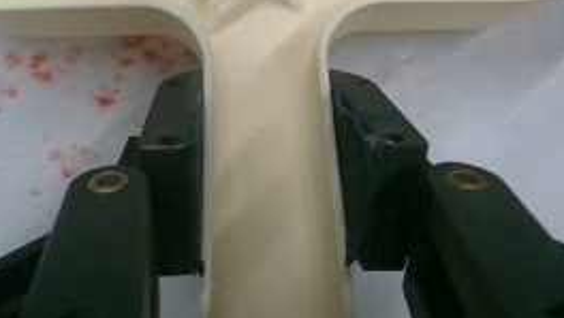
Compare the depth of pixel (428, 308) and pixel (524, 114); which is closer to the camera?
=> Pixel (428, 308)
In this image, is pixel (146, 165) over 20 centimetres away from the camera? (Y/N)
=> N
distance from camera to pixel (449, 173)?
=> 7.2 centimetres
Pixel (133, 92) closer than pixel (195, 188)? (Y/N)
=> N
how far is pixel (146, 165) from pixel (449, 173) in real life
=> 4.6 centimetres
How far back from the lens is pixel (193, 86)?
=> 9.1 centimetres
